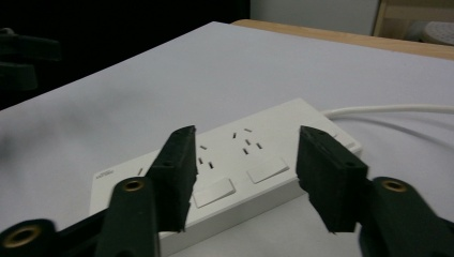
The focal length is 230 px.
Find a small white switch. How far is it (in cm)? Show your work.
Position in the image: (221, 189)
Edge pixels: (195, 201), (231, 184)
Span in the image = √((231 - 195)² + (201 - 184)²) = 40 px
True span ≈ 2.8 cm
Distance from the camera = focal length × true span / span in the image = 230 × 2.8 / 40 = 16.1 cm
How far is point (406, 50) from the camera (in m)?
0.36
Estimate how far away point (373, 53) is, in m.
0.34
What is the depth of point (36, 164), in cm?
26.3
